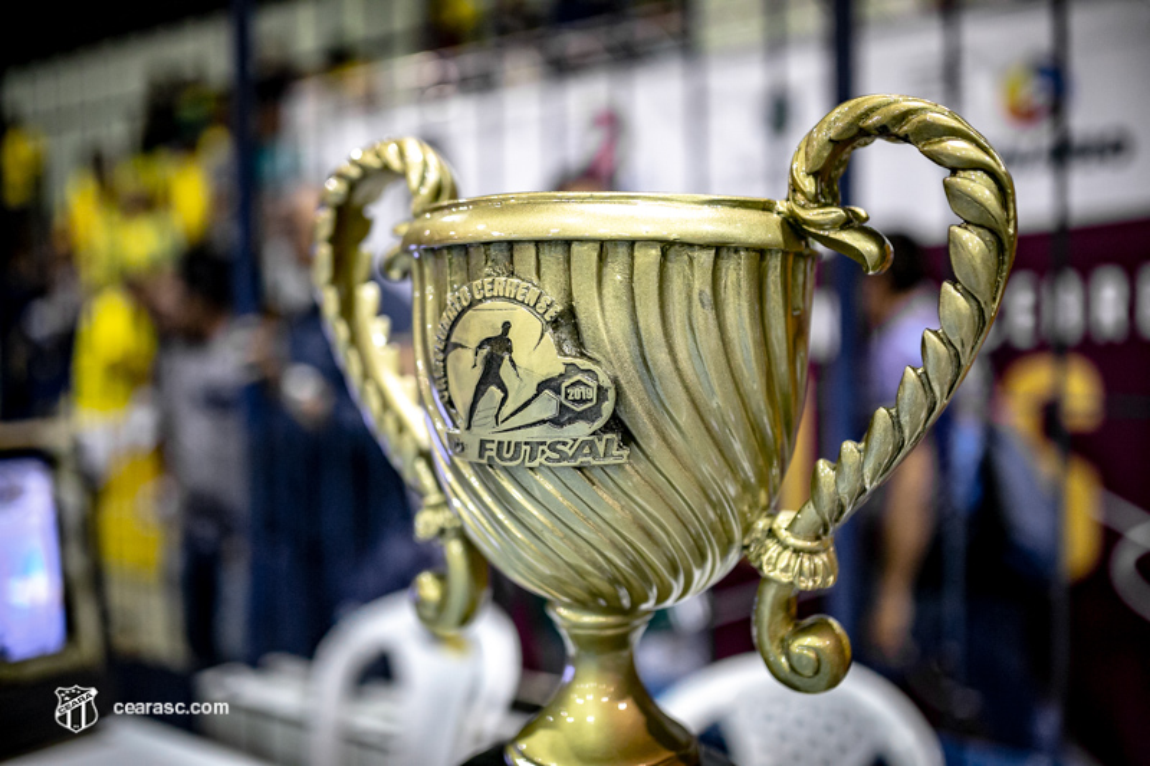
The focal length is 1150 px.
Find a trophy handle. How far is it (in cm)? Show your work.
Location: (919, 390)
Edges: (794, 687), (940, 109)
Size in the image = sqrt((940 - 794)^2 + (687 - 109)^2) = 596 px
Actual size ≈ 24.5 cm
Distance = focal length * actual size / size in the image = 1150 * 24.5 / 596 = 47.3 cm
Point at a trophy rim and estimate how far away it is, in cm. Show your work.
Location: (605, 220)
Edges: (410, 223), (804, 240)
Size in the image = sqrt((804 - 410)^2 + (240 - 223)^2) = 394 px
Actual size ≈ 16.2 cm
Distance = focal length * actual size / size in the image = 1150 * 16.2 / 394 = 47.3 cm
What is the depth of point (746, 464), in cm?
49.9
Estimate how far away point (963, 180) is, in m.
0.444
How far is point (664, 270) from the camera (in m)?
0.473
